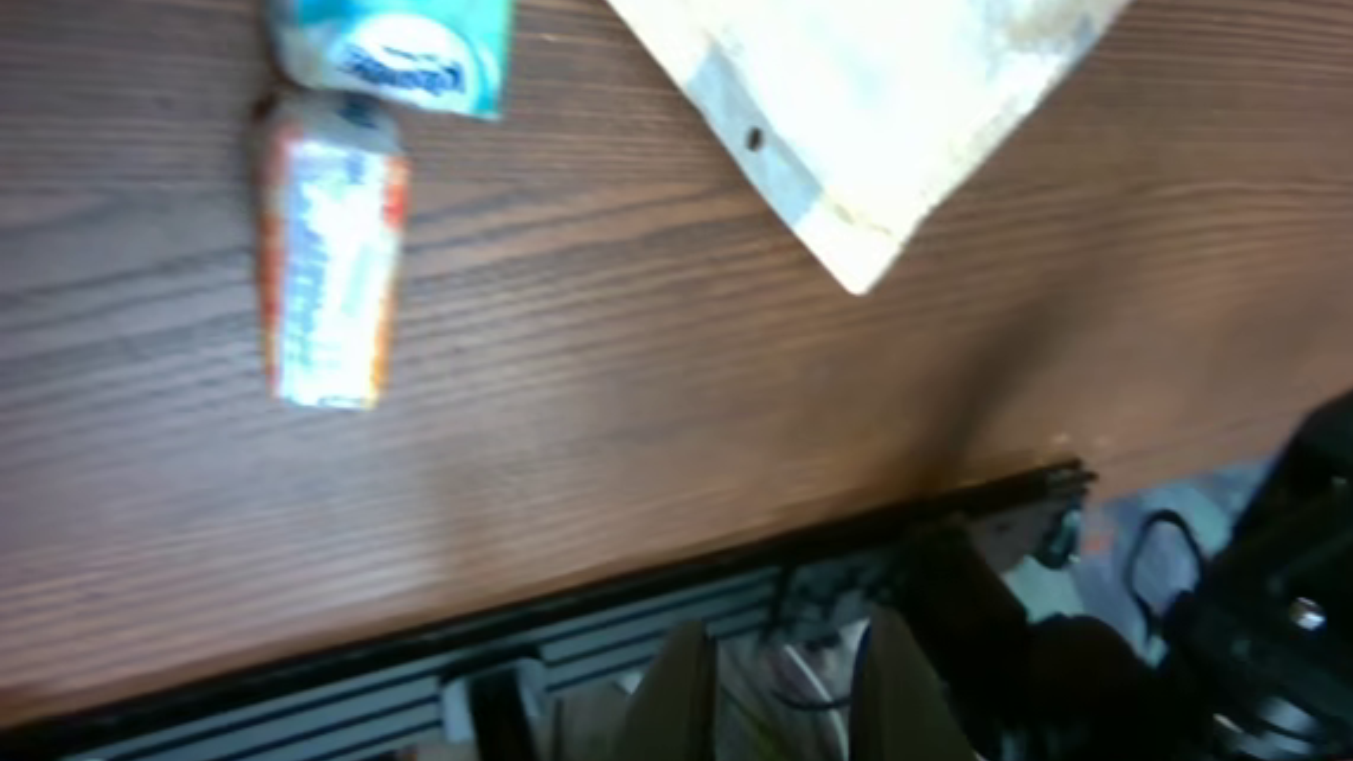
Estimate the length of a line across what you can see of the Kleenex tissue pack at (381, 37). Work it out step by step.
Physical size ≈ 5.4 cm
Endpoints: (276, 37), (508, 37)
Apparent size = 508 − 276 = 232 px
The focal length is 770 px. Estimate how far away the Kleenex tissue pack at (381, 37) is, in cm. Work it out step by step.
Depth = focal length × physical size ÷ apparent size = 770 × 5.4 ÷ 232 = 17.9 cm
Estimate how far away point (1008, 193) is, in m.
0.351
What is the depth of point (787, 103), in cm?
25.6
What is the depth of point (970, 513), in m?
0.469
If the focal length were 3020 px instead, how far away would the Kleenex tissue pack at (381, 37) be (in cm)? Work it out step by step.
Depth = focal length × physical size ÷ apparent size = 3020 × 5.4 ÷ 232 = 70.3 cm
